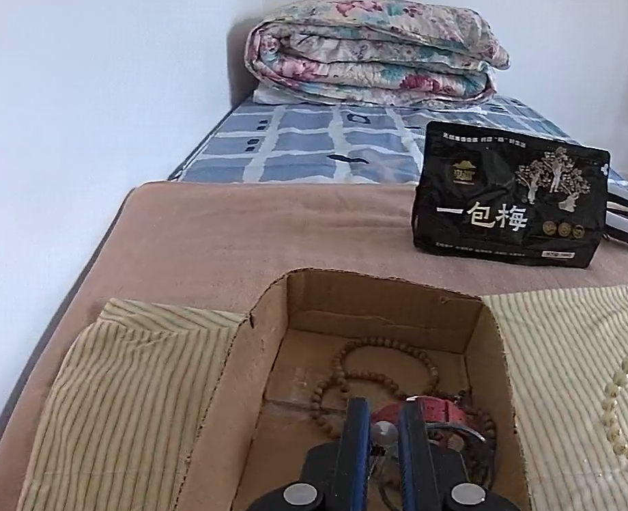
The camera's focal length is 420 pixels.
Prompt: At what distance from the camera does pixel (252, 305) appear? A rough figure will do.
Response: Its depth is about 0.39 m.

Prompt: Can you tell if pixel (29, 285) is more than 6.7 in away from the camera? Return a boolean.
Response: True

